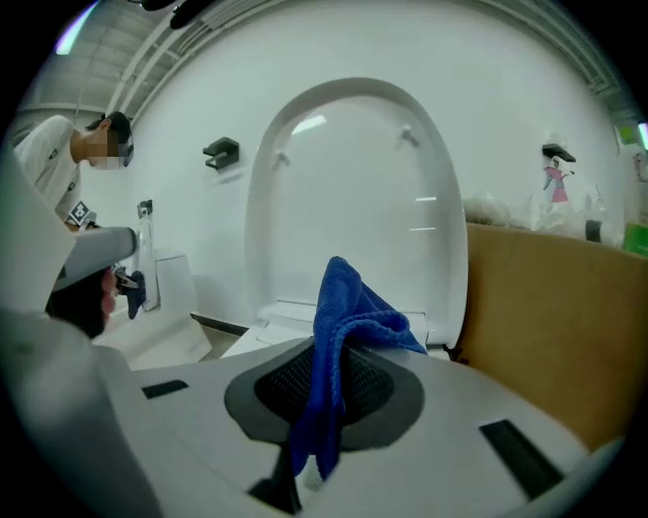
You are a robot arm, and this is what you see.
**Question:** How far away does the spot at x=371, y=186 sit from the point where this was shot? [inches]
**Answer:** 10.1 inches

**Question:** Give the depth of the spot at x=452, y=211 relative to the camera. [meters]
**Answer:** 0.186 meters

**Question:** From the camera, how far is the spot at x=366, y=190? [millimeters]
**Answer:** 260 millimeters

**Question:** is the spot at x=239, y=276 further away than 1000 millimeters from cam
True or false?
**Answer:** false

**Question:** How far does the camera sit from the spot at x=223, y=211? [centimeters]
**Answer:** 70.7 centimeters

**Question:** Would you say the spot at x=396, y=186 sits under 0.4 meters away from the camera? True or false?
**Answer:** true

